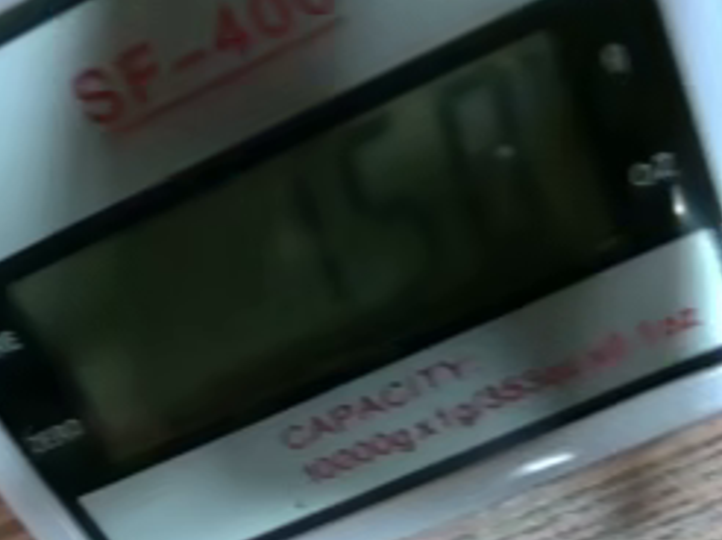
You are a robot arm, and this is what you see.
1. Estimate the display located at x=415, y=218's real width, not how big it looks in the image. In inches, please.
roughly 0.8 inches
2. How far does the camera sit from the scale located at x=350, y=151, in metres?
roughly 0.080 metres
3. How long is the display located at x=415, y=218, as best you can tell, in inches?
roughly 2.0 inches
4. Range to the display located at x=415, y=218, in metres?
roughly 0.083 metres
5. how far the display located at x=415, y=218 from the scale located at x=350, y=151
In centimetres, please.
roughly 0.8 centimetres
